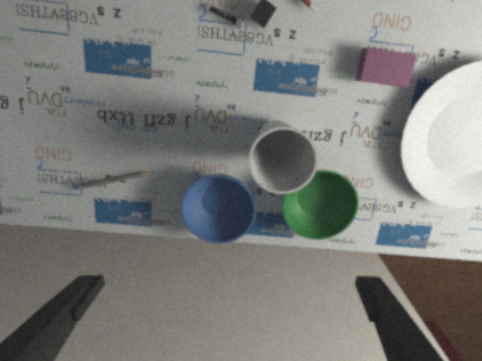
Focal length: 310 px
Operator: Checking alignment with the bolt at (227,16): does the arm go left or right? Tell me briefly.
Robot: Left, I think.
Operator: Is the gripper more to the left than the bowl at (218,208) is? Answer yes or no.
Robot: No.
Operator: how far up or down should you move the gripper, in its own frame, to line up on the bolt at (227,16)? Use cm. Tell me briefly.
Robot: You need 12.0 centimeters up.
Operator: In a straight line, how far is the block at (263,13) from the fingertips? Use cm. Tell me briefly.
Robot: Around 35.0 centimeters, I'd say.
